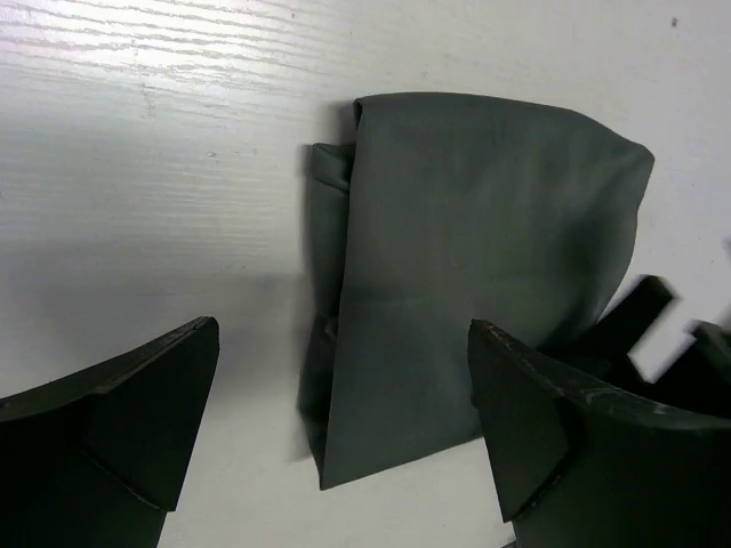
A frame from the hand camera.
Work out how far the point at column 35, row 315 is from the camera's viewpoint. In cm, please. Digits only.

18.2

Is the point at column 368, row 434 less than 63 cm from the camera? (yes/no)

yes

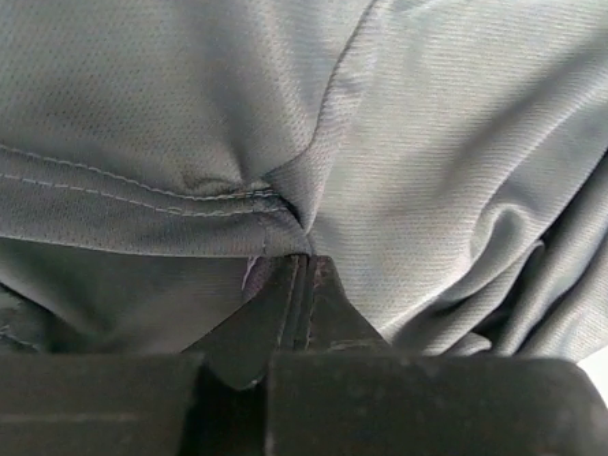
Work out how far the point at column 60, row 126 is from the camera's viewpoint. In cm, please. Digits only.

11.3

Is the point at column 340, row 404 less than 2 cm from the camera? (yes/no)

no

